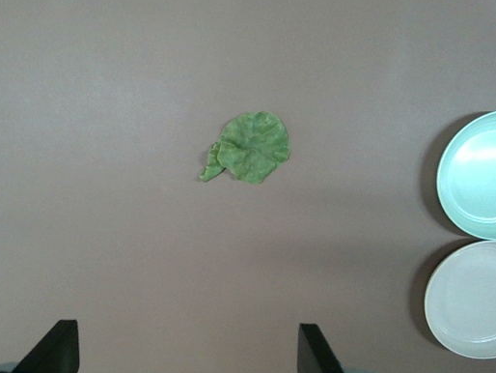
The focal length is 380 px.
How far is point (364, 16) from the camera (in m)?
0.557
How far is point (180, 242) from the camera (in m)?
0.616
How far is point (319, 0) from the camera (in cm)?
55.6
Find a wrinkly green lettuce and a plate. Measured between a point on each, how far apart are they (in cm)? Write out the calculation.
Wrinkly green lettuce: at (251, 147), depth ≈ 58.4 cm
Plate: at (472, 290), depth ≈ 60.3 cm
Difference in the image plane ≈ 42.8 cm
Depth difference = 60.3 - 58.4 = 1.9 cm
Total distance = √(difference in the image plane² + depth difference²) = √(42.8² + 1.9²) = 42.8 cm
